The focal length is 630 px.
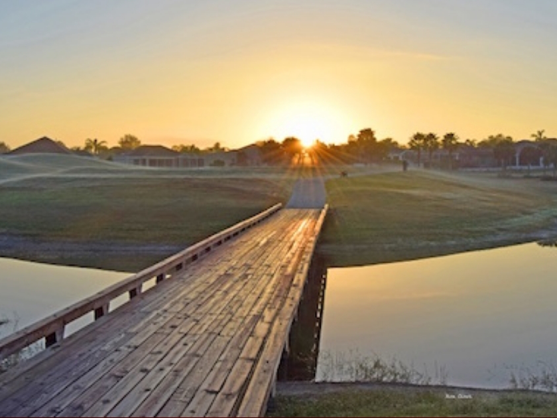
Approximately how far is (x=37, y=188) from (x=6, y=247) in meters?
16.4

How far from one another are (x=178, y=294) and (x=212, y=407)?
5.98 m

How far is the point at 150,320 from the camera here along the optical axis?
968 centimetres

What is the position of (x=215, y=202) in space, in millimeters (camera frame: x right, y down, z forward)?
(-3872, -427, 38006)

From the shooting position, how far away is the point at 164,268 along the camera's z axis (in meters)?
13.7

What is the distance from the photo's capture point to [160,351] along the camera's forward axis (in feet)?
26.0

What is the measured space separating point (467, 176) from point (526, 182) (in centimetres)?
824

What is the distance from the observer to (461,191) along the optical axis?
5159 centimetres

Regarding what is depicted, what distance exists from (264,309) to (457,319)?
7036 mm

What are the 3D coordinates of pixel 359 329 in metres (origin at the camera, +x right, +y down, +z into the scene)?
(1.89, 2.84, 14.92)

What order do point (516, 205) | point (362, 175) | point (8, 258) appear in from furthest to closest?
1. point (362, 175)
2. point (516, 205)
3. point (8, 258)

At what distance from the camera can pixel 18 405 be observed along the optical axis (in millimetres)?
5863

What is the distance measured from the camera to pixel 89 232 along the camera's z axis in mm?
30640

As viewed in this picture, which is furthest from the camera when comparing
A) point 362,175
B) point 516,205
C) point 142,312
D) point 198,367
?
point 362,175

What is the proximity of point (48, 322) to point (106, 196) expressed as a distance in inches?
1319

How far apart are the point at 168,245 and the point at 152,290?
54.3 feet

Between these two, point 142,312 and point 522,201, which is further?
point 522,201

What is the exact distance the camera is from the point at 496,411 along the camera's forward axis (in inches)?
280

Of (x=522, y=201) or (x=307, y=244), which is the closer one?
(x=307, y=244)

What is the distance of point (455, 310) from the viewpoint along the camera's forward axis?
1698 cm

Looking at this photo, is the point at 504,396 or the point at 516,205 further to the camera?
the point at 516,205

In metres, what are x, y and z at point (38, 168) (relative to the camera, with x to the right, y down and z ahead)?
(-28.68, -4.80, 72.84)

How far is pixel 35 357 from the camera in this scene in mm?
7390
